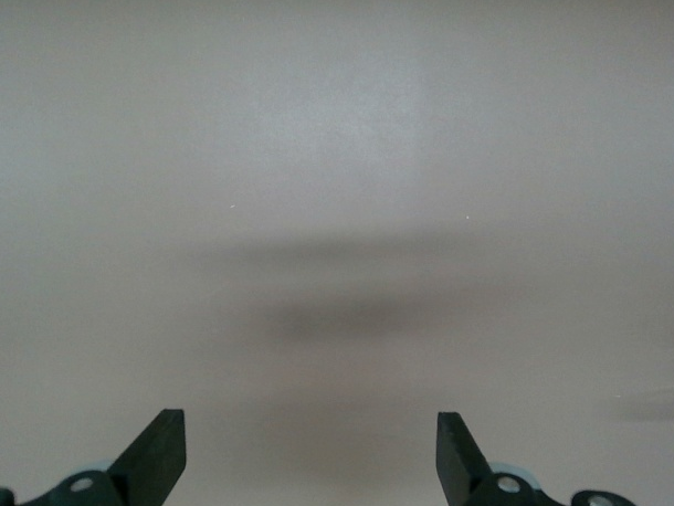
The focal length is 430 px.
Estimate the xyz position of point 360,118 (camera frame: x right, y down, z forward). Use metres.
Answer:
(0.027, -0.150, 0.481)

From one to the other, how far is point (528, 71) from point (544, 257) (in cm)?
21.3

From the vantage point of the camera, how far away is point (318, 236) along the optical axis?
508 mm

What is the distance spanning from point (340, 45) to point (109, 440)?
57.4 centimetres

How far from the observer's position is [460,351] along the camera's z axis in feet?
1.746

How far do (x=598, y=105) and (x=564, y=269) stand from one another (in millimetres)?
188

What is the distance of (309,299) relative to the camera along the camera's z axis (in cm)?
52.3

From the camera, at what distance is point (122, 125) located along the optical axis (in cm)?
48.7

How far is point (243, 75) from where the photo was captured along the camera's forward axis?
1.555ft

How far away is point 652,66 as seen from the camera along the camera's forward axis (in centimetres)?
46.4

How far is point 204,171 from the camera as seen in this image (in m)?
0.496

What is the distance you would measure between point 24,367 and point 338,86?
1.730ft

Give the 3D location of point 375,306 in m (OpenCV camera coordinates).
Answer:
(0.046, 0.066, 0.523)

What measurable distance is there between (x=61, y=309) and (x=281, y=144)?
34.5cm

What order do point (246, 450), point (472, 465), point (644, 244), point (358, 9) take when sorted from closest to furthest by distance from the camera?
point (472, 465)
point (358, 9)
point (644, 244)
point (246, 450)

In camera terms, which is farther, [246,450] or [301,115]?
[246,450]

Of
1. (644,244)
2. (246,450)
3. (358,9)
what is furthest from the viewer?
(246,450)

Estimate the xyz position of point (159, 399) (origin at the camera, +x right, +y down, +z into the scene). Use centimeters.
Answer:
(-23.0, 19.0, 55.1)

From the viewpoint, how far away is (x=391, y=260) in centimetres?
51.2

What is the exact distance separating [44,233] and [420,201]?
450mm

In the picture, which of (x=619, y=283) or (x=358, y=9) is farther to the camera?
(x=619, y=283)

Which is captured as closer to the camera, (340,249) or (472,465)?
(472,465)

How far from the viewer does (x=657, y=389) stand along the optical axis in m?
0.538
